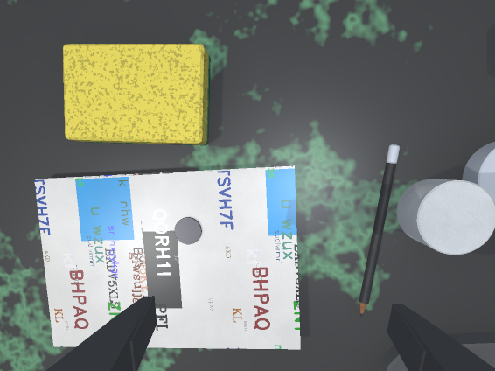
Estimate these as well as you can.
**Question:** Looking at the image, is the spot at (478,206) situated on the gripper's left or right?
**Answer:** right

**Question:** tcp to the cylinder at (448,214) along the approach axis, how far
**Answer:** 3.4 in

**Question:** So is the sponge closer to the fingertips, or the book?
**Answer:** the book

**Question:** The gripper must shift which way to line up with the coin at (188,230), left or right?
**Answer:** left

**Question:** Do I correct left or right to get aligned with the cylinder at (448,214)?
**Answer:** right

**Question:** How far should the end effector advance along its axis to be level with the spot at (158,72)?
**Answer:** 5.6 in

**Question:** What's the remaining forward stroke to the coin at (188,230)?
**Answer:** 4.7 in

